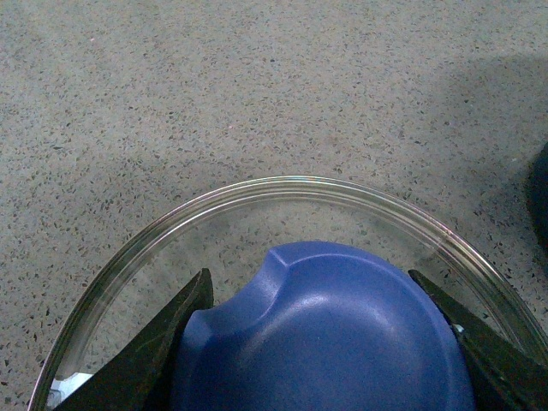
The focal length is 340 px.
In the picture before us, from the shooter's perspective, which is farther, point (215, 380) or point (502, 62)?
point (502, 62)

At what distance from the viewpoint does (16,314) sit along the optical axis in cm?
14.2

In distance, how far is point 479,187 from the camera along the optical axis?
0.171m

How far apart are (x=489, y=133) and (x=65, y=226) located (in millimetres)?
231

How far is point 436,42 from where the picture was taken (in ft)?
0.794

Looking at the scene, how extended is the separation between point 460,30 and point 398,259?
20.3 cm

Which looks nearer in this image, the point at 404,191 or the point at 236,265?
the point at 236,265

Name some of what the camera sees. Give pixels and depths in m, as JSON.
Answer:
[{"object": "knob", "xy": [325, 342], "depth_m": 0.077}]

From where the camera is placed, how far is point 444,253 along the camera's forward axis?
0.129 m

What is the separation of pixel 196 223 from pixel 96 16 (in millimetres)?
248

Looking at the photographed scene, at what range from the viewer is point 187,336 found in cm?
7.4

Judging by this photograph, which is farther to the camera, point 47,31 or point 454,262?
point 47,31

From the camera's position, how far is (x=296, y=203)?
16.7 centimetres

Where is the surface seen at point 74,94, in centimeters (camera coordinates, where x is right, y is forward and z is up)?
(-13.2, 22.4, 7.7)

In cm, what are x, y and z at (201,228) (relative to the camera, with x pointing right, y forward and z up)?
(-3.4, 16.3, -0.8)

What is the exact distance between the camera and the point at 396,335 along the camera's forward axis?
0.075 meters

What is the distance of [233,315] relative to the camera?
0.252 feet

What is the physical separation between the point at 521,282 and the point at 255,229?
0.116m
